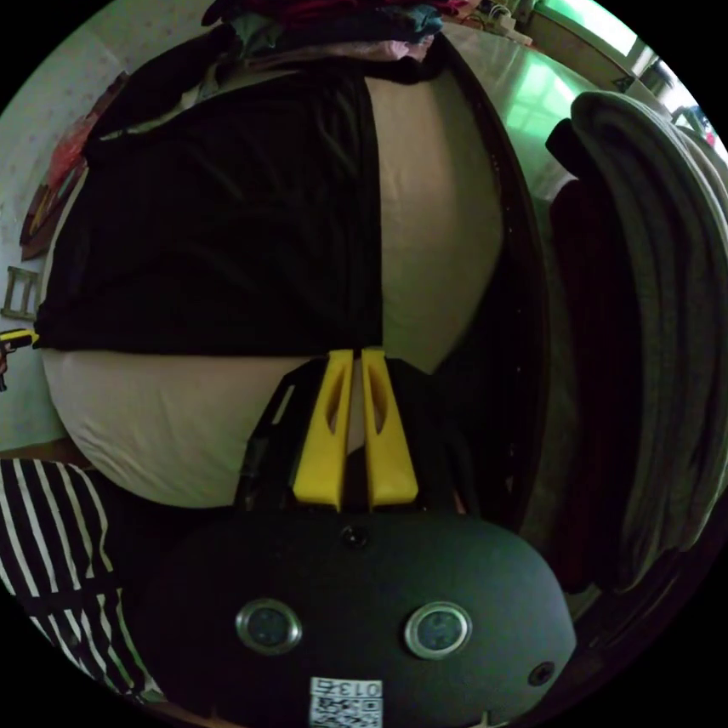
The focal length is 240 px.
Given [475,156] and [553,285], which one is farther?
[475,156]

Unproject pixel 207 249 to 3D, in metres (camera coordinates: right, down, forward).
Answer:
(-0.191, -0.139, 0.231)

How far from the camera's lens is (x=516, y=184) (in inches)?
6.94

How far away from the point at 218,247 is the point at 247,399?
0.606 ft

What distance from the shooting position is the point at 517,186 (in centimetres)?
17.6

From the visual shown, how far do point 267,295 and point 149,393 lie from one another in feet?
0.751

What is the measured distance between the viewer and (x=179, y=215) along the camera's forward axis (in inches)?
9.12

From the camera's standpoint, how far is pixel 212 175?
0.230m

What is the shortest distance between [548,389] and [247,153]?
0.455 meters

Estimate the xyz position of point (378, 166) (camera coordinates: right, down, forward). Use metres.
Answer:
(0.020, -0.236, 0.226)

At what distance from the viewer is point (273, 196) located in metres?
0.227

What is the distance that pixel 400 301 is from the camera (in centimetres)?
23.2

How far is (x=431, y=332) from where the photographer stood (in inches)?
9.17

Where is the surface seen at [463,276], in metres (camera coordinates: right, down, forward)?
(0.107, -0.091, 0.230)

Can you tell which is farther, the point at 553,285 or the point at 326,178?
the point at 326,178

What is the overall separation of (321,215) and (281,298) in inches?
4.03

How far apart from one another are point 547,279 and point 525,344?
6.7 cm

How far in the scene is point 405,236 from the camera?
230 millimetres

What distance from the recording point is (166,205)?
231 mm

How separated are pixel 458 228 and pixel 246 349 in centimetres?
27.1
